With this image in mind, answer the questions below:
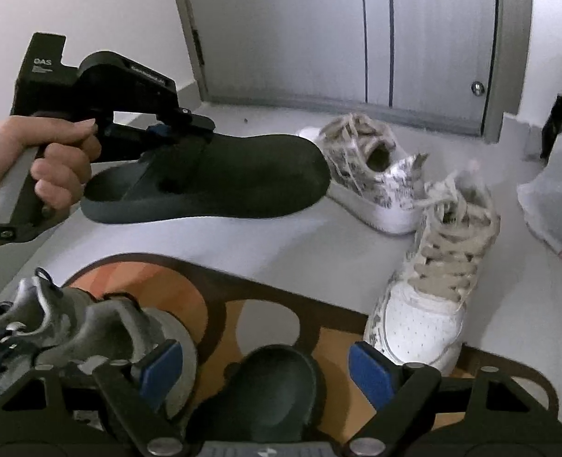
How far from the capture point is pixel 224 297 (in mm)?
408

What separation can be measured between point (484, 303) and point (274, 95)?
680 millimetres

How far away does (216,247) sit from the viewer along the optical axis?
478 mm

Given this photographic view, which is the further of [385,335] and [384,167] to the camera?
[384,167]

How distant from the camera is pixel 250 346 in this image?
35.5cm

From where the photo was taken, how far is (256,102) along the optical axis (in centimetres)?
84.3

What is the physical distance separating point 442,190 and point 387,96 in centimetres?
44.8

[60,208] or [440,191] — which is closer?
[60,208]

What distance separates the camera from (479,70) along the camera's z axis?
1.838ft

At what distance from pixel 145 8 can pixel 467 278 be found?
824 millimetres

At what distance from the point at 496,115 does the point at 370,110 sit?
284mm

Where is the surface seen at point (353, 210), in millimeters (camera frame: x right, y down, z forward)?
(105, -27, 491)

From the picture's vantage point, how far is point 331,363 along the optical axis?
330 mm

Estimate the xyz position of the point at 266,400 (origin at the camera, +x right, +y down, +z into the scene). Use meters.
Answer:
(-0.012, 0.148, 0.271)

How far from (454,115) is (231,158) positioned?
57.0cm

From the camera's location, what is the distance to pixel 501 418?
5.8cm

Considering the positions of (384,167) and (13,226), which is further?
(384,167)

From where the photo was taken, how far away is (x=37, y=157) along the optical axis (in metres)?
0.189

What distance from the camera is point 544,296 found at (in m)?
0.353

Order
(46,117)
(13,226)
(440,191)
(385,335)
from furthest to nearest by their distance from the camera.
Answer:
(440,191), (385,335), (46,117), (13,226)

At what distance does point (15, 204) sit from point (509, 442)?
249mm

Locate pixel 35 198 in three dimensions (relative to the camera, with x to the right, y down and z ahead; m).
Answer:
(-0.159, -0.024, 0.182)

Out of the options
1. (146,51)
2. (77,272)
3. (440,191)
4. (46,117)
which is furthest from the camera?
(146,51)
